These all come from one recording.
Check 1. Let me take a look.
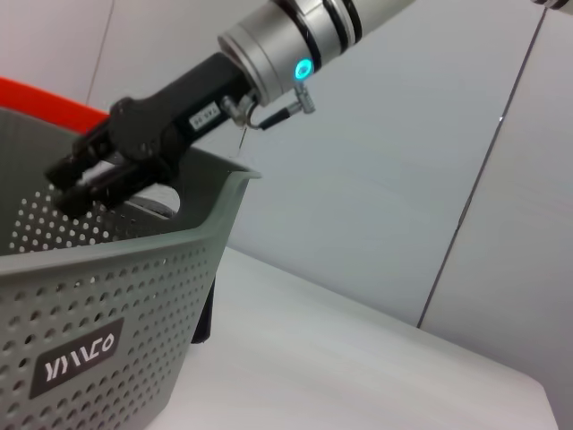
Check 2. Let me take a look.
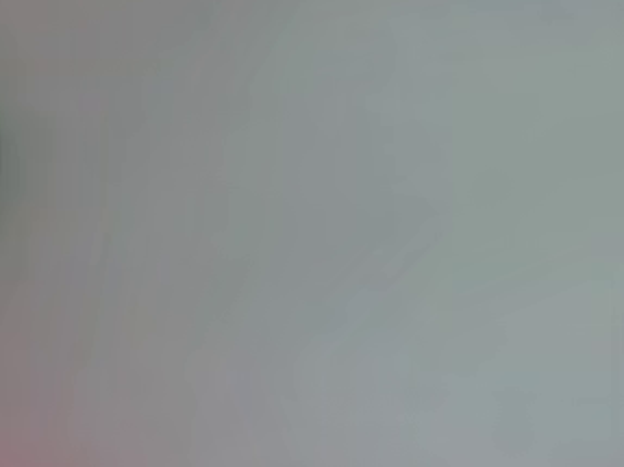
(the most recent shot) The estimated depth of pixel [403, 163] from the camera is 24.1 centimeters.
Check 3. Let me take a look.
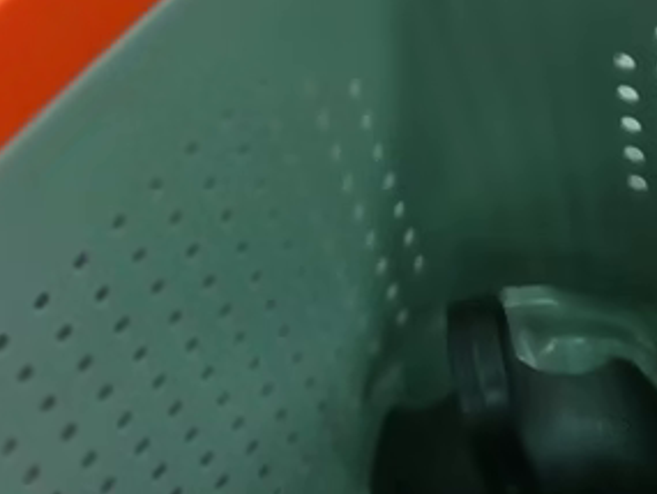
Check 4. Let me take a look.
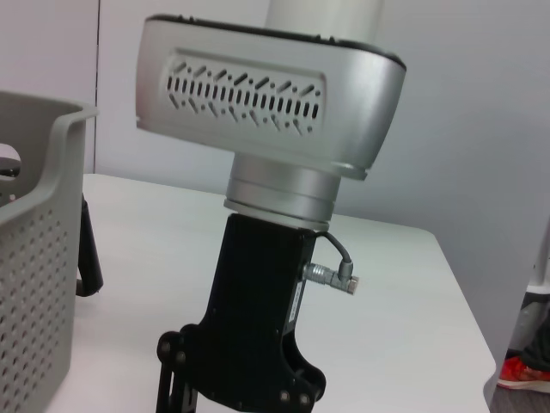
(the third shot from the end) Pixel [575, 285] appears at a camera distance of 22.9 centimeters.
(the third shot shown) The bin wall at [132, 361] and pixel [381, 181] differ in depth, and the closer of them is the bin wall at [132, 361].
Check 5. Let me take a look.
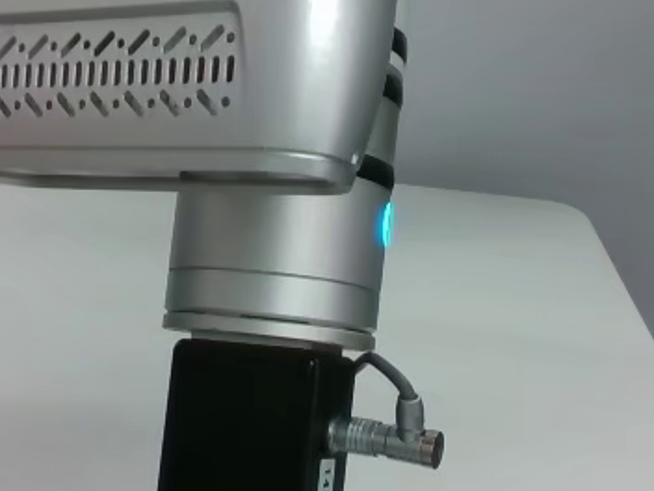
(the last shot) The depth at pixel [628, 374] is 61.6 centimeters.
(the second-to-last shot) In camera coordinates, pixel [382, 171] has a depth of 84.8 centimeters.
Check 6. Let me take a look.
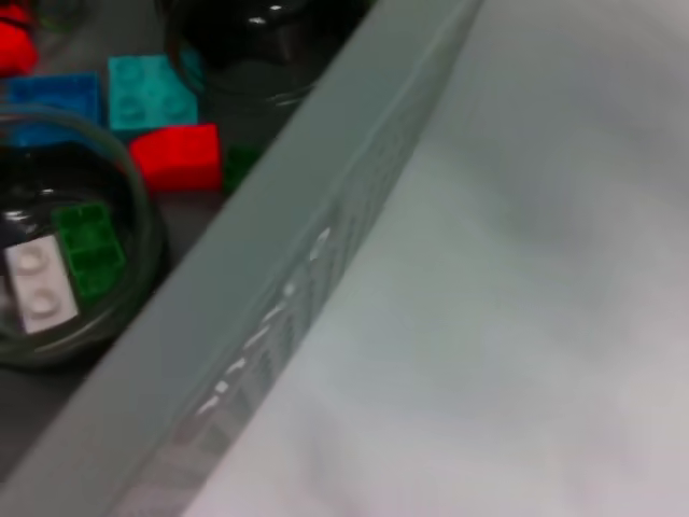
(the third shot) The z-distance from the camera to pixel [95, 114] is 24.3 centimeters.
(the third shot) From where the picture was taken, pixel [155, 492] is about 30.0 centimeters away.
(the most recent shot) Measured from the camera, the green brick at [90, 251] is 21.7 centimeters away.
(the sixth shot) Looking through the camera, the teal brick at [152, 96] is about 25.1 centimeters away.
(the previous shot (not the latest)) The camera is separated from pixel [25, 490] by 44.4 centimeters.
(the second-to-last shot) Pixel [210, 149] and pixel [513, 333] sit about 44.2 centimeters from each other.
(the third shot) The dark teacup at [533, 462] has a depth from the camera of 30.6 centimeters.
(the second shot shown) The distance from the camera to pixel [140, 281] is 23.8 centimeters.
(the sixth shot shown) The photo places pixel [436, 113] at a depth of 26.4 centimeters.
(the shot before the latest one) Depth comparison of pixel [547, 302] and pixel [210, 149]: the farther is pixel [547, 302].
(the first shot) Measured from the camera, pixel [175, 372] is 39.0 centimeters away.
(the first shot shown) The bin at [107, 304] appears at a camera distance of 25.7 centimeters.
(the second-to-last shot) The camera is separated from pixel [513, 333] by 64.4 centimeters.
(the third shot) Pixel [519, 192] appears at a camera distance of 34.4 centimeters.
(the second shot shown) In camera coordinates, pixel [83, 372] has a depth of 23.3 centimeters.
